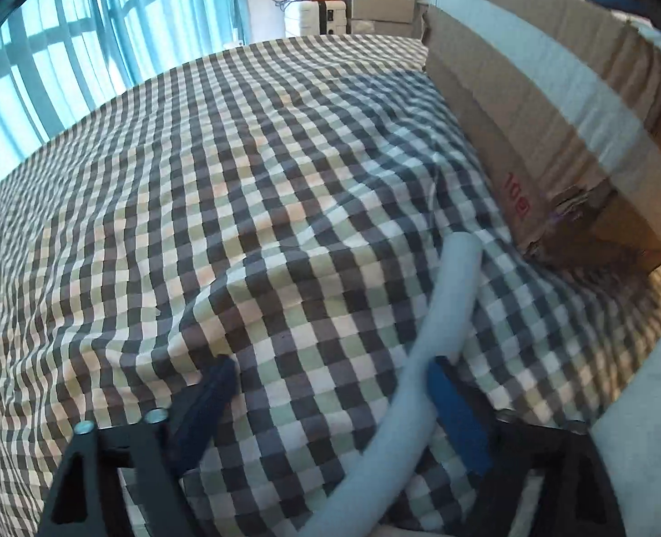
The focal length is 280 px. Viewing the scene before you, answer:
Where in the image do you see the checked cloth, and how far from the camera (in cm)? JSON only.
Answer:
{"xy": [204, 191], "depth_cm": 15.7}

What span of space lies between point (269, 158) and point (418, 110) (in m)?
0.129

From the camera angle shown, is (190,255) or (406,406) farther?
(190,255)

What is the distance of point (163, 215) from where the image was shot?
0.148m

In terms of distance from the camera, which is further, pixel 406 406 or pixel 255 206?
pixel 255 206

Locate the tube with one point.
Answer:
[436, 318]

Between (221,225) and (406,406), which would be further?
(221,225)

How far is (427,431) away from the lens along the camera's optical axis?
98 millimetres

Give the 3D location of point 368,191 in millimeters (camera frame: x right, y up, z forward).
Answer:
(20, 40, 144)

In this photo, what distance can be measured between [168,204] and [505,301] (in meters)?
0.201

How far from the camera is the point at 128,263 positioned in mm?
132

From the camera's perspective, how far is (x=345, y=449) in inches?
3.90

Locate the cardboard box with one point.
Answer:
(523, 154)

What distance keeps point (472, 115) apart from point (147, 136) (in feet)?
0.939

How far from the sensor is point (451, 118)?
0.202 metres

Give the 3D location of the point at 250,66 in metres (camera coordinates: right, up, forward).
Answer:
(-0.094, 0.242, 0.261)

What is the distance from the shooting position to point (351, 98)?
206 millimetres

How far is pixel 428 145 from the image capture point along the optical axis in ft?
0.544

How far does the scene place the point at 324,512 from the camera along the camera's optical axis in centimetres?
8.1

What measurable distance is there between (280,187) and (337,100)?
0.112m
